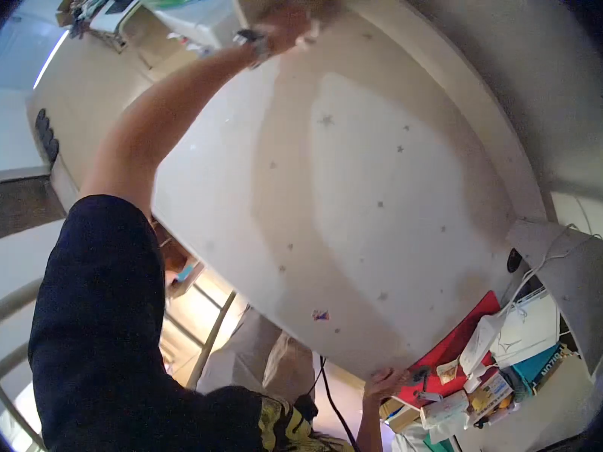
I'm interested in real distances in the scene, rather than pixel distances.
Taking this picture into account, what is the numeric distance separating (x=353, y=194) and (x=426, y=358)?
18.19 inches

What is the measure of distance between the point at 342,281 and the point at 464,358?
46.2 cm

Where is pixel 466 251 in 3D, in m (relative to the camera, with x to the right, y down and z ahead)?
(0.362, 0.053, 0.410)

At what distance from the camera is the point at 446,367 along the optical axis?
467 mm

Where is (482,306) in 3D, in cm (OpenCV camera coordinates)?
(47.2, 20.2, 43.8)

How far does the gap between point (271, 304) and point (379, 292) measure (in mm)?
213

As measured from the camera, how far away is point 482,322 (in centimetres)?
40.7

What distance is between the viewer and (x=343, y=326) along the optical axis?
0.436 metres

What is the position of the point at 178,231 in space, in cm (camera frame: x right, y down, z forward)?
(-22.9, 0.9, 38.9)

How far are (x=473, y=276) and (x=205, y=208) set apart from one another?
589mm

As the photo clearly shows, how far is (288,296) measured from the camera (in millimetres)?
417

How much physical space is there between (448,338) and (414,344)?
10.7 cm

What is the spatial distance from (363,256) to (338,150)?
0.624 feet

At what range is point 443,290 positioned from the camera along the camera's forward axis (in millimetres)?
433

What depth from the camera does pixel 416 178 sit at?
37.7cm

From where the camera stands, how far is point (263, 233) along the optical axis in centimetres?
39.3

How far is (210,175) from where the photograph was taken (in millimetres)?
372

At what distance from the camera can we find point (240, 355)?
0.556 meters
